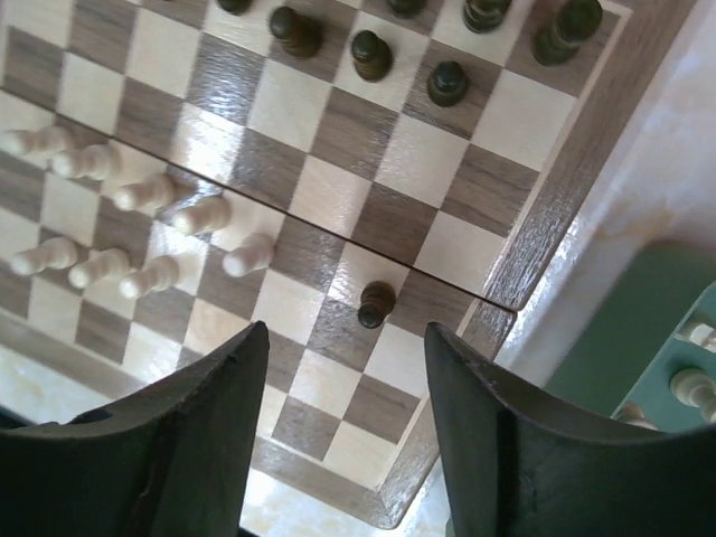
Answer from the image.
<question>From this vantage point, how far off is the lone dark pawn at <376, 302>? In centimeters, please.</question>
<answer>Approximately 18.1 cm.</answer>
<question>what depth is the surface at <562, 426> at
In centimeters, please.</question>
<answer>Approximately 6.8 cm.</answer>
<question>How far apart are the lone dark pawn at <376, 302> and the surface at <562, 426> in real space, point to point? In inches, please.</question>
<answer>Just about 4.6 in.</answer>
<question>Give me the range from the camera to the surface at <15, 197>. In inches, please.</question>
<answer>Looks like 8.8 in.</answer>
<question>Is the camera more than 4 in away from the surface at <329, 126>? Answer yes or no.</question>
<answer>Yes.</answer>
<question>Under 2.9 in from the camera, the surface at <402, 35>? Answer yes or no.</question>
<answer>No.</answer>
